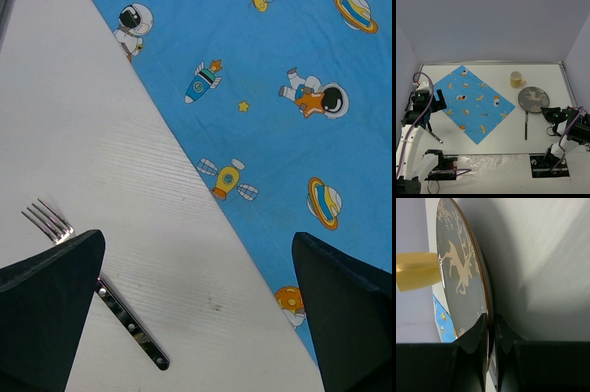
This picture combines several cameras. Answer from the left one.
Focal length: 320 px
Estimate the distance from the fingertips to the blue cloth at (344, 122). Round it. About 27cm
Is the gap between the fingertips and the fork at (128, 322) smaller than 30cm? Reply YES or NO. YES
